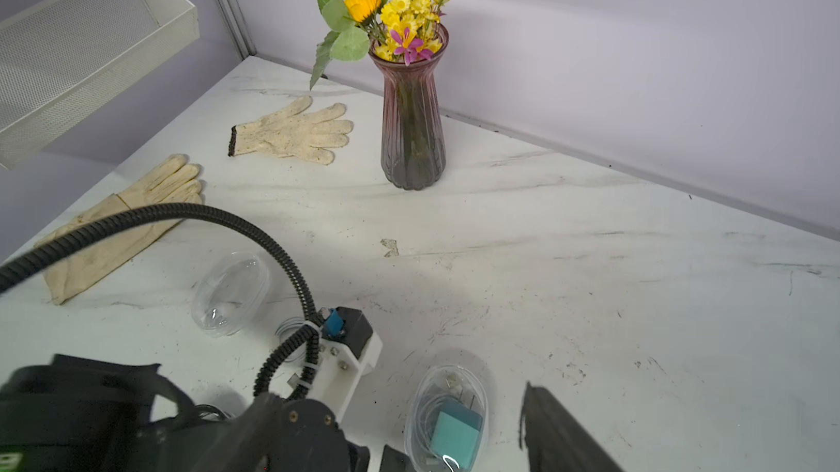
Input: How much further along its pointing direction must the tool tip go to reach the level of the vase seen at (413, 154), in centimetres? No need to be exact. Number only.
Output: 43
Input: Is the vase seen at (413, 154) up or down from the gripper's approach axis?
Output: down
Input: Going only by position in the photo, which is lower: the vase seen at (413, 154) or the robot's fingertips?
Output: the robot's fingertips
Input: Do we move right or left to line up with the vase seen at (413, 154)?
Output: right
